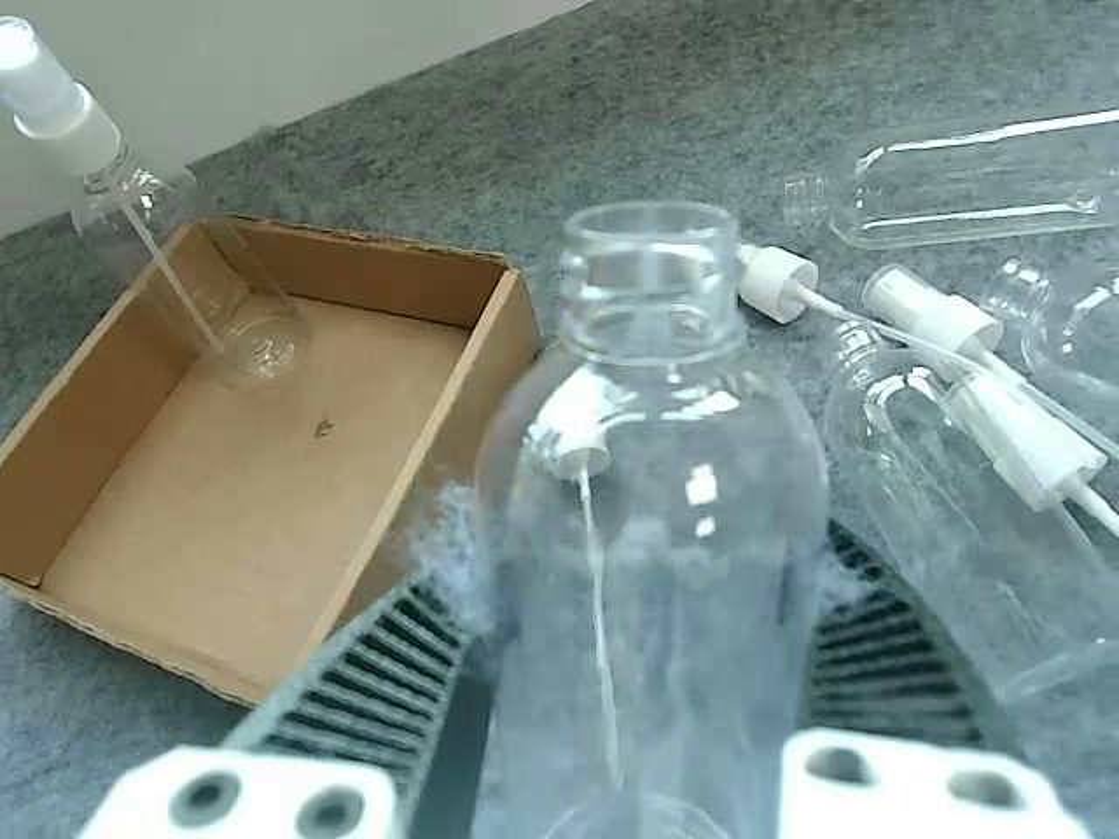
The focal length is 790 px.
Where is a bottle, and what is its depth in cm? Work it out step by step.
Position in the image: (145, 217)
Endpoints: (90, 246), (168, 171)
Size in pixels = √((168 - 90)² + (246 - 171)²) = 108 px
True size ≈ 3.5 cm
Distance from the camera = focal length × true size / size in pixels = 790 × 3.5 / 108 = 25.6 cm
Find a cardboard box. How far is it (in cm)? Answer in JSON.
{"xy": [207, 525], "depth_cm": 28.6}
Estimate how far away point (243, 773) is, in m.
0.077
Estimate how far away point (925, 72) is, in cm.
33.3
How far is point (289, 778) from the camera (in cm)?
7.6
